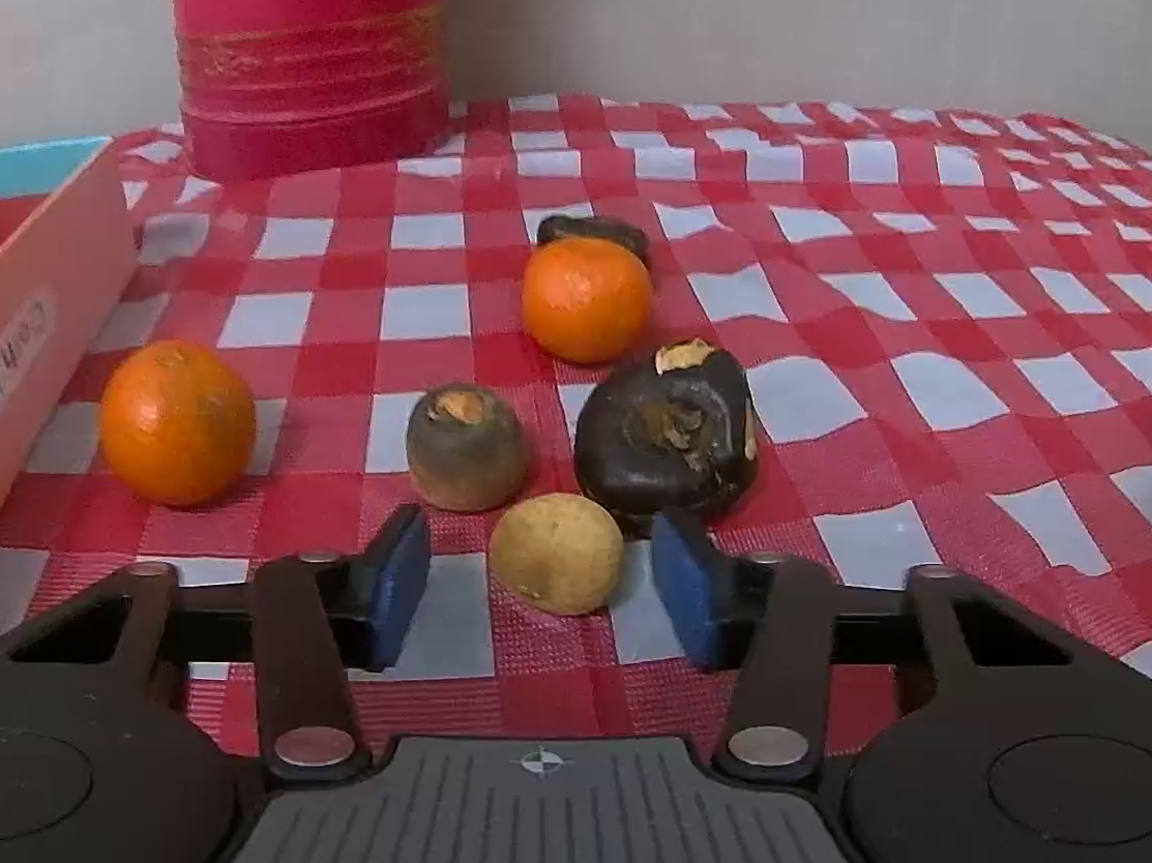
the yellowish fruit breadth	29 millimeters
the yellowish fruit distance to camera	151 millimeters
